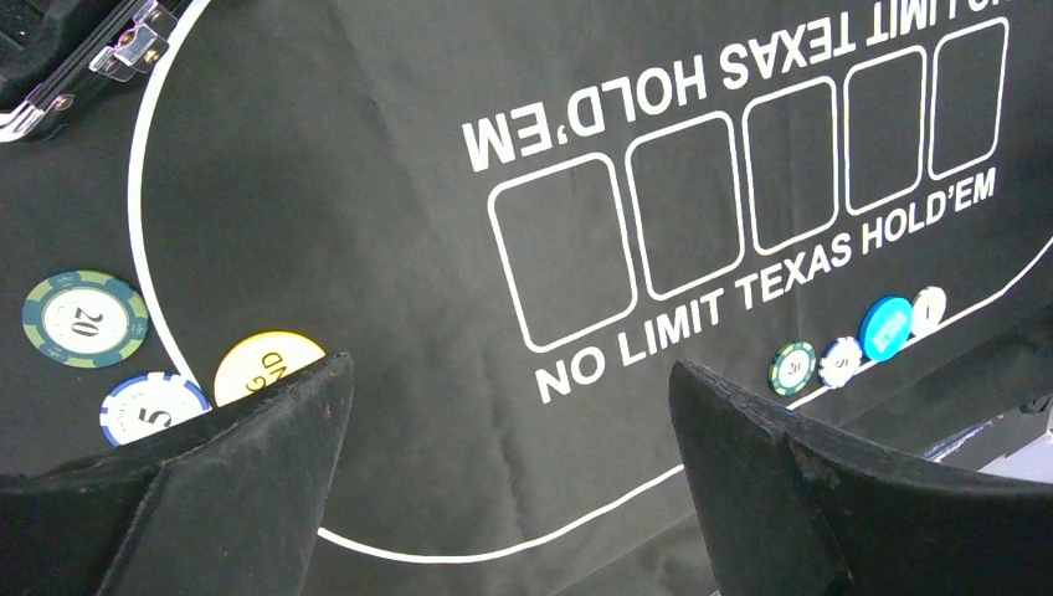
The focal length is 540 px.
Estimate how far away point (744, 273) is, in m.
0.33
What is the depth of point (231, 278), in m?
0.23
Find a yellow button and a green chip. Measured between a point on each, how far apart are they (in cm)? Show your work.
Yellow button: at (272, 354), depth ~ 23.8 cm
Green chip: at (86, 317), depth ~ 20.9 cm
Offset in the image plane ~ 6.4 cm
Depth offset = 23.8 - 20.9 = 2.9 cm
Total distance = sqrt(offset in the image plane**2 + depth offset**2) = sqrt(6.4**2 + 2.9**2) = 7.0 cm
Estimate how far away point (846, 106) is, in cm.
32.5
